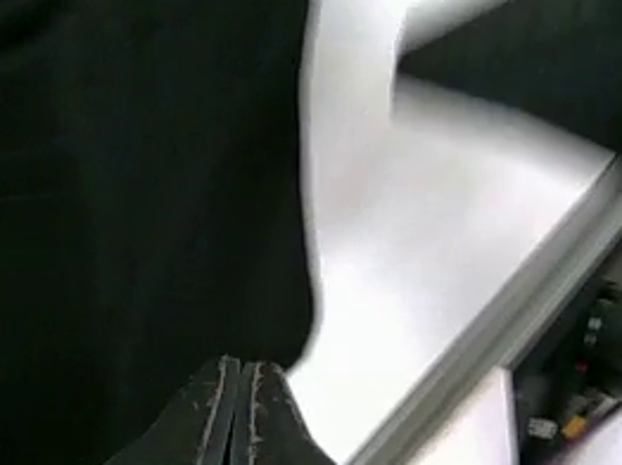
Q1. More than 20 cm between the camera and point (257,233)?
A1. Yes

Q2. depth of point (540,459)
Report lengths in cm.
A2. Around 51.4 cm.

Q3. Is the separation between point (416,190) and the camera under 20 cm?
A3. No

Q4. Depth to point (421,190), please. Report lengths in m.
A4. About 0.378 m.

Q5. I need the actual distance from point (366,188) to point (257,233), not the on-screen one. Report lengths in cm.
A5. ~6.4 cm

